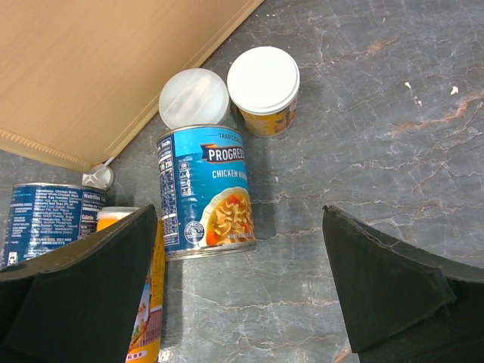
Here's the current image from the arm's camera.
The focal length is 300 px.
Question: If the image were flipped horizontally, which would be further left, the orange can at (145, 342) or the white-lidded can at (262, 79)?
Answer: The white-lidded can.

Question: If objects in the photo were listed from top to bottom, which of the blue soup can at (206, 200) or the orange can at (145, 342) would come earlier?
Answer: The blue soup can.

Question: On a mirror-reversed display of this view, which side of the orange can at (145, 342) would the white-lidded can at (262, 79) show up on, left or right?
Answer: Left.

